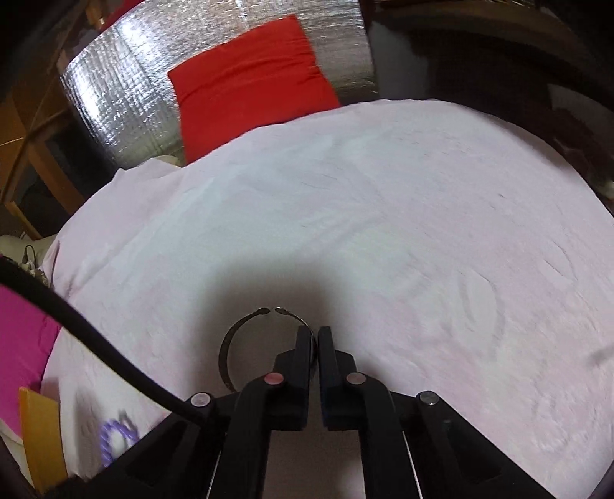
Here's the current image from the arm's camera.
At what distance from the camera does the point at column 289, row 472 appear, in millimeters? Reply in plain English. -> The camera is separated from the point at column 289, row 472 by 94mm.
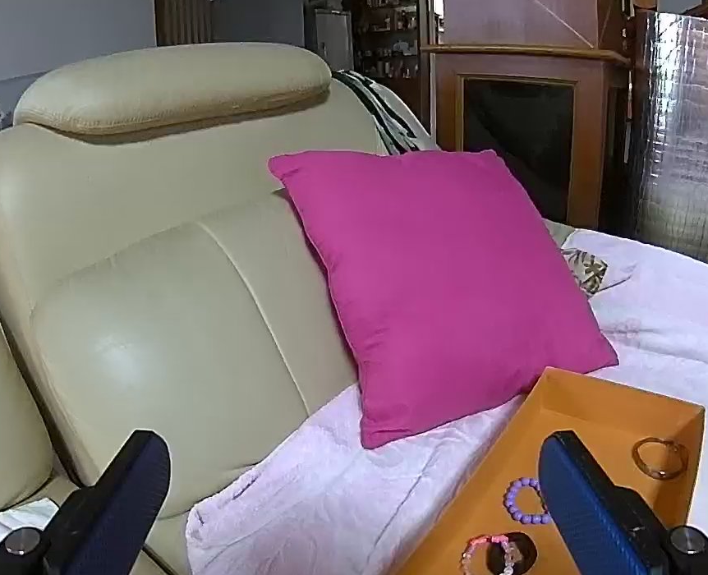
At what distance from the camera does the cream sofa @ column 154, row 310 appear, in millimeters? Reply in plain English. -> The camera is separated from the cream sofa @ column 154, row 310 by 517mm.
